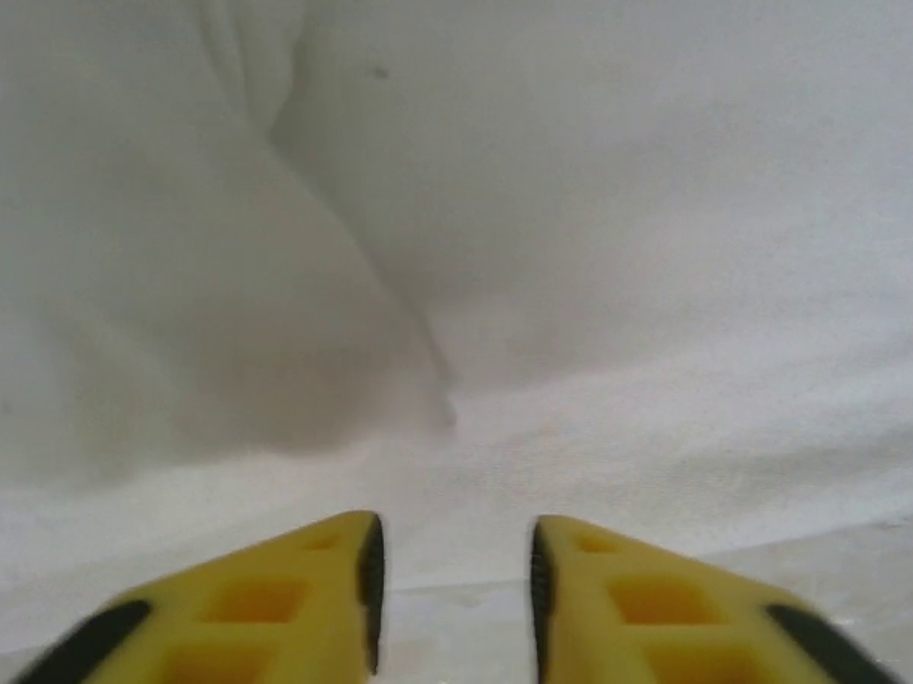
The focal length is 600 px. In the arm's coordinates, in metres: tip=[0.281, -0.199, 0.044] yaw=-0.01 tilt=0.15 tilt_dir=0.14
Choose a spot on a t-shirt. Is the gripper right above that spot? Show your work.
T-shirt: at (584, 229)
Going straight down, the gripper lands at: (434, 429)
Error right in the image ≈ 0.027 m
Error up in the image ≈ 0.041 m
Image right, in the arm's axes = (cos(yaw), sin(yaw)) = (cos(-0.01), sin(-0.01)) = (1.000, -0.010)
Image up, in the arm's axes = (-sin(yaw), cos(yaw)) = (0.010, 1.000)
Move = error right × image right + error up × image up = 0.027 × (1.000, -0.010) + 0.041 × (0.010, 1.000) = (0.027, 0.041) m
Goal = tip + move = (0.281, -0.199) + (0.027, 0.041) = (0.308, -0.158) m
Distance to move = √(0.027² + 0.041²) = 0.049 m
Lined up (within 0.02 m)? 0.049 ≥ 0.02, so no
